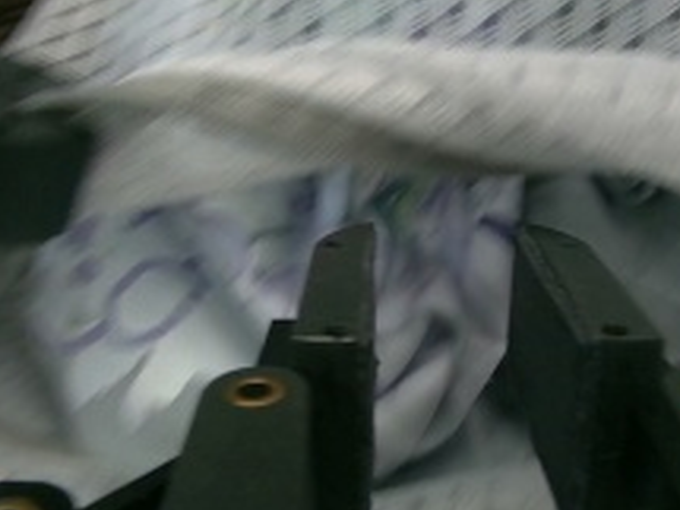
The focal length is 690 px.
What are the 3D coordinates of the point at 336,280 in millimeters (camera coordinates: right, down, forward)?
(0, 3, 89)

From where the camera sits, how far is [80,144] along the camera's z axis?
10.1 cm

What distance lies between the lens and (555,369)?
0.264ft

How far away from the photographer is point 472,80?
0.097 meters

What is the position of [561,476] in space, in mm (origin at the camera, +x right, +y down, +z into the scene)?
(26, 25, 78)

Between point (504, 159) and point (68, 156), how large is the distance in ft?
0.209

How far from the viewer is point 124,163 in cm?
10.7

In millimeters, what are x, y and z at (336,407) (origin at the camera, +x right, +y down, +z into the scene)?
(0, 16, 75)

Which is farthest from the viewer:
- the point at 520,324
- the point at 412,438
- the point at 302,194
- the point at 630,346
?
the point at 302,194

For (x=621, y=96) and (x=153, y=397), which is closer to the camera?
(x=621, y=96)

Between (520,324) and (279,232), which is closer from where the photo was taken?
(520,324)

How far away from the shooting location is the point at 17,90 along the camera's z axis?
0.326ft

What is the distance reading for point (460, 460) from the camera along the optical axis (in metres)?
0.124

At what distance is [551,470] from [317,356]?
32 mm

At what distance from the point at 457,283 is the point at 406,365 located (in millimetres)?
16

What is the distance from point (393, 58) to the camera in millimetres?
97

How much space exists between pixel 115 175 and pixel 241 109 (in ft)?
0.079

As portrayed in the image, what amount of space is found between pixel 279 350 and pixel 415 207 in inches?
1.93

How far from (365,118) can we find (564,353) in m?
0.043

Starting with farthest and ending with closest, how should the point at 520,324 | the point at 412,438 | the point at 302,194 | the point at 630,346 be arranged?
the point at 302,194 > the point at 412,438 > the point at 520,324 > the point at 630,346

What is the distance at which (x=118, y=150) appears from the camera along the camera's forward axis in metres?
0.106

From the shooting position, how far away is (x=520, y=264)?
0.095 m

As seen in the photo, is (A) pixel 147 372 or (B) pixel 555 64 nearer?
(B) pixel 555 64
